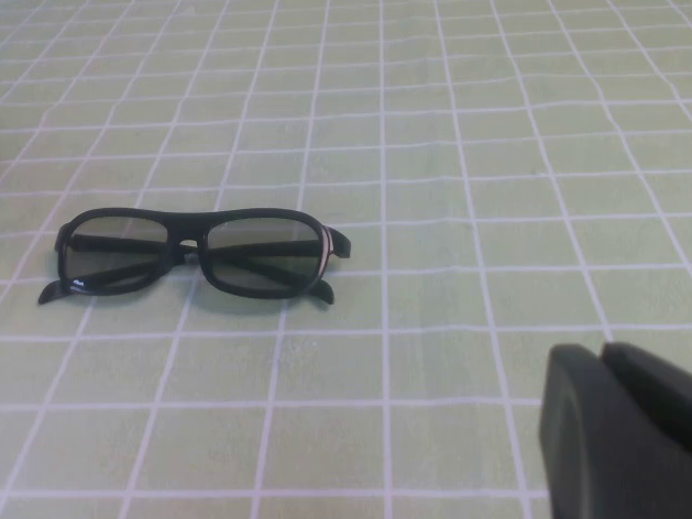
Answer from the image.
camera range to the spot at pixel <222, 179> - 43.0 cm
depth order the spot at pixel <68, 41> vs the spot at pixel <683, 254> - farther - the spot at pixel <68, 41>
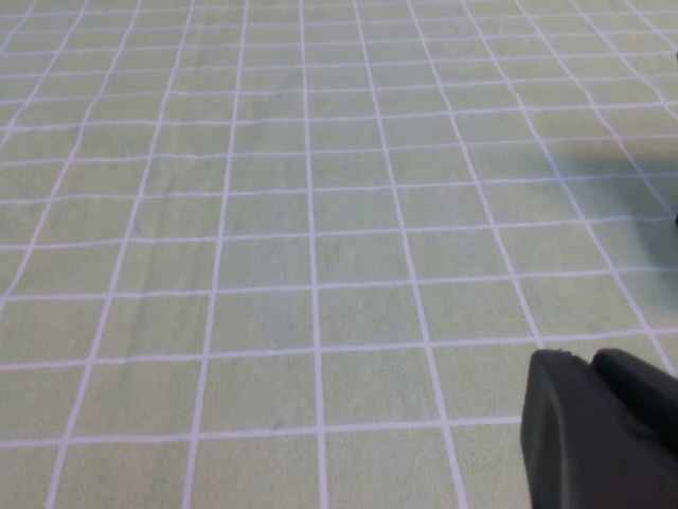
camera range to the spot at pixel <403, 388> - 26.6 cm
depth order the spot at pixel <144, 422> vs the spot at pixel <581, 37> - farther - the spot at pixel <581, 37>
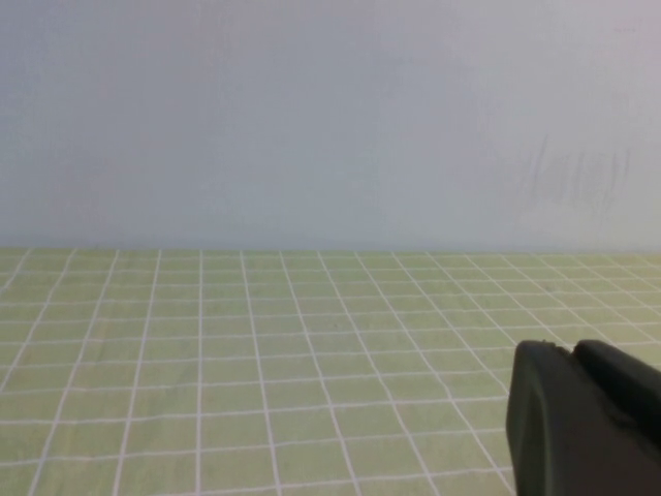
camera range to the spot at pixel <404, 313> - 61.4 cm
depth order the spot at pixel <83, 117> vs the spot at pixel <404, 245> - farther - the spot at pixel <404, 245>
